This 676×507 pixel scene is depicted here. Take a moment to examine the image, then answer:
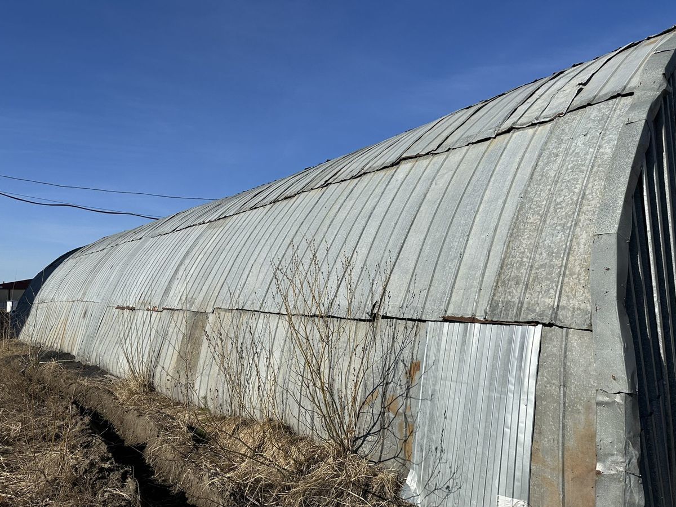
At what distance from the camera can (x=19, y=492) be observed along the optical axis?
597 cm

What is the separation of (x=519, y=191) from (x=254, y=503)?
442cm

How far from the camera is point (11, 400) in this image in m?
9.71

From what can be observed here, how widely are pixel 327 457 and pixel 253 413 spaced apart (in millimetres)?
1464

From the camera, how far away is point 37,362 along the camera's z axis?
12547mm

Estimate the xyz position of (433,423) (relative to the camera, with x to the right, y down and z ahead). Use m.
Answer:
(0.96, 1.71, 5.19)

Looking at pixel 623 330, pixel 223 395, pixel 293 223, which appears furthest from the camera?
pixel 293 223

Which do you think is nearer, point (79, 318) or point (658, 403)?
point (658, 403)

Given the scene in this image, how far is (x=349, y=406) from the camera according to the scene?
5.98 m

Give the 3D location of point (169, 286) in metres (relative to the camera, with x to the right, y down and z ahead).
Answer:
(-4.02, 0.79, 12.30)

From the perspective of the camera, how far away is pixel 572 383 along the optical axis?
4211 mm

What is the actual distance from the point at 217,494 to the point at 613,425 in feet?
13.5

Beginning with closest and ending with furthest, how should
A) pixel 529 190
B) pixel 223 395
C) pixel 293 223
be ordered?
1. pixel 529 190
2. pixel 223 395
3. pixel 293 223

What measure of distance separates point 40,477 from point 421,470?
454 cm

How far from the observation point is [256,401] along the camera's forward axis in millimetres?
7488

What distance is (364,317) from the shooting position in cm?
638

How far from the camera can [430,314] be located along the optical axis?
5.64 metres

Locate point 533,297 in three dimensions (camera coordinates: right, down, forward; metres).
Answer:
(1.80, 0.41, 4.75)

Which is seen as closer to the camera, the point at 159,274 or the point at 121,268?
the point at 159,274

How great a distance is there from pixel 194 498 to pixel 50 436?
2.83 m

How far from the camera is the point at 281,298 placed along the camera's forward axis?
8.16 metres

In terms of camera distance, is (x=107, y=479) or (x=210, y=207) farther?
(x=210, y=207)

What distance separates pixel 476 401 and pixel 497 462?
559mm
